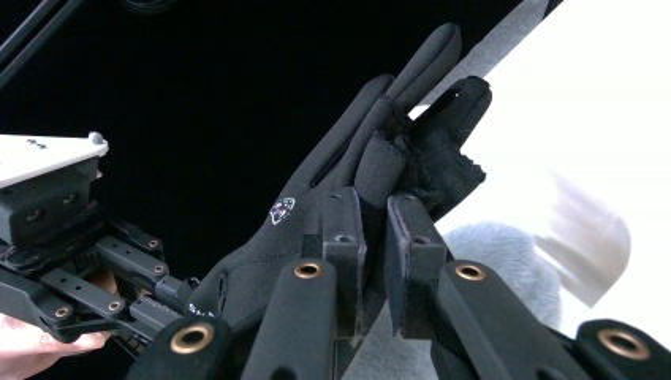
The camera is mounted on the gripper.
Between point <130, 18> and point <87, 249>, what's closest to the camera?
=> point <87, 249>
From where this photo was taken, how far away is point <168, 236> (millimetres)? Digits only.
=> 929
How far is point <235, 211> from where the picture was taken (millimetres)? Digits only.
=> 974
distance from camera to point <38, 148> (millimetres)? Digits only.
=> 200
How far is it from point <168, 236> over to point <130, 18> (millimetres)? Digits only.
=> 533
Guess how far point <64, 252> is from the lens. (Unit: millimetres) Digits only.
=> 202
